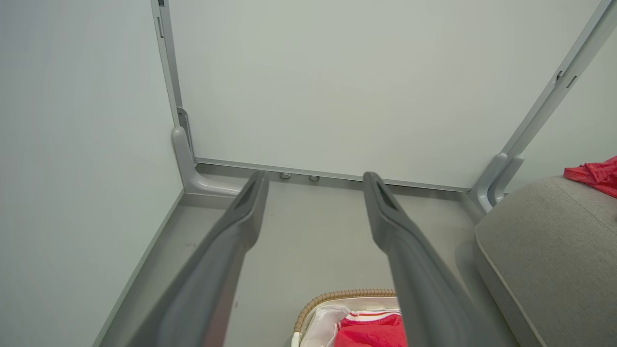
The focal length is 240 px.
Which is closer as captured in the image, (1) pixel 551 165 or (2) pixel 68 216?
(2) pixel 68 216

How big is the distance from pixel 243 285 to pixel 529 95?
889 millimetres

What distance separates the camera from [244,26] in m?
0.51

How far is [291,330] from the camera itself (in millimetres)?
464

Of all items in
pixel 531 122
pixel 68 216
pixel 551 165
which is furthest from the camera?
pixel 551 165

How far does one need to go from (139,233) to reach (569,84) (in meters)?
1.11

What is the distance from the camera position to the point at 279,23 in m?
0.51

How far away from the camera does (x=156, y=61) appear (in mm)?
414

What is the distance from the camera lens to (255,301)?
497 millimetres

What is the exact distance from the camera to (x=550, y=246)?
0.41m

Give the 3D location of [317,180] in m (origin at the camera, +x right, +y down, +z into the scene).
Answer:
(0.034, 0.060, 0.851)

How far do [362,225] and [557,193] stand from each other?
447mm

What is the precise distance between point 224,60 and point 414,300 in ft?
1.98

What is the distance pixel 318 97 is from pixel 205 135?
0.34 metres

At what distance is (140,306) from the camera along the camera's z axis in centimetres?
45.1

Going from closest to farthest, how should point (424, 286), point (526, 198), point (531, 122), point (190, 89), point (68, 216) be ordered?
point (424, 286) → point (68, 216) → point (526, 198) → point (190, 89) → point (531, 122)

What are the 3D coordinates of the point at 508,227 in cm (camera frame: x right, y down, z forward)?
(44.1, 14.1, 50.0)

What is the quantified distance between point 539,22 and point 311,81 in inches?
21.71

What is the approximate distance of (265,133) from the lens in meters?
0.67

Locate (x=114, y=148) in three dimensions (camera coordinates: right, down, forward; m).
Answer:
(-0.287, -0.023, 0.336)

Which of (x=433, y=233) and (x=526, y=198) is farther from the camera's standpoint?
(x=433, y=233)

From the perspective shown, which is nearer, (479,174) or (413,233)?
(413,233)

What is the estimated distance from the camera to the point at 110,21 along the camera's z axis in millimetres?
293
